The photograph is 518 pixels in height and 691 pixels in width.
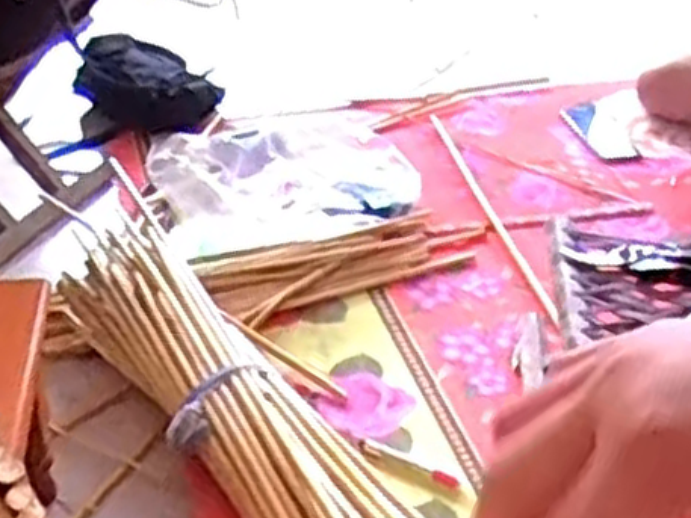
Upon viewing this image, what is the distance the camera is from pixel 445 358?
1211 mm

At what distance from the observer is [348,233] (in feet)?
4.405

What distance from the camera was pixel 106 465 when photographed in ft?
3.513

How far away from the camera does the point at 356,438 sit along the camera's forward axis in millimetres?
1105

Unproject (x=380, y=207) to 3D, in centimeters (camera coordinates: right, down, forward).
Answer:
(4.6, -6.8, 139.3)

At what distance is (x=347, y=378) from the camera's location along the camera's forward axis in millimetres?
1175

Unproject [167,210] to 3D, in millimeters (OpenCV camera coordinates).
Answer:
(-229, -63, 1386)

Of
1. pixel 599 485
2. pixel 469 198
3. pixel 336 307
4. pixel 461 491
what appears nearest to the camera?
pixel 599 485

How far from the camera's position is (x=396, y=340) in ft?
4.010

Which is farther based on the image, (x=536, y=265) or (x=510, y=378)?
(x=536, y=265)

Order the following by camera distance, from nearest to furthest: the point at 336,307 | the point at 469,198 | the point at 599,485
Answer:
1. the point at 599,485
2. the point at 336,307
3. the point at 469,198

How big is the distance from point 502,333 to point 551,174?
0.371 metres

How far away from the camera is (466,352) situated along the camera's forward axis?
1.219 meters

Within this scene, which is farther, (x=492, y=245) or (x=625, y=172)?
(x=625, y=172)

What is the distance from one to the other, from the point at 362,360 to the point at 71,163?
0.693m

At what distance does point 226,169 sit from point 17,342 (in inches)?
19.93

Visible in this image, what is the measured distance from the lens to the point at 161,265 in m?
1.200

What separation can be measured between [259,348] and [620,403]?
91.0 cm

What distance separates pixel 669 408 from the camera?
0.828 feet

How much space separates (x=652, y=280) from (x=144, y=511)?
553 mm

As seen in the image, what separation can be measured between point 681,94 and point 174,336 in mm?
917

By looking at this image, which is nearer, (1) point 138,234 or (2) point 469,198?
(1) point 138,234

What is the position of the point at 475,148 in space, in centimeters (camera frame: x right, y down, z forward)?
(19.4, -16.5, 156.8)
